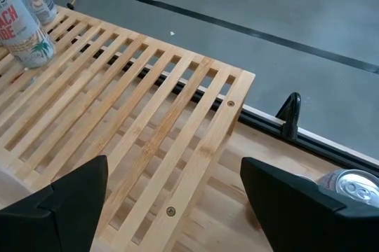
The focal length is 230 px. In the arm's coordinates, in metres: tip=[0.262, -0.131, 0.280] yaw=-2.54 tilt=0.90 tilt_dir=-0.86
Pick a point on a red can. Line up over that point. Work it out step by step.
Red can: at (349, 185)
Spot straight below the gripper: (188, 212)
Error right in the image ≈ 0.185 m
Error up in the image ≈ 0.032 m
Image right, in the arm's axes = (cos(yaw), sin(yaw)) = (cos(-2.54), sin(-2.54)) = (-0.824, -0.566)
Image up, in the arm's axes = (-sin(yaw), cos(yaw)) = (0.566, -0.824)
Move = error right · image right + error up · image up = 0.185 · (-0.824, -0.566) + 0.032 · (0.566, -0.824) = (-0.134, -0.131) m
Target = tip + move = (0.262, -0.131) + (-0.134, -0.131) = (0.128, -0.262) m
Length of the move = √((-0.134)² + (-0.131)²) = 0.187 m
Lined up before the move (within 0.02 m)? 0.187 ≥ 0.02, so no
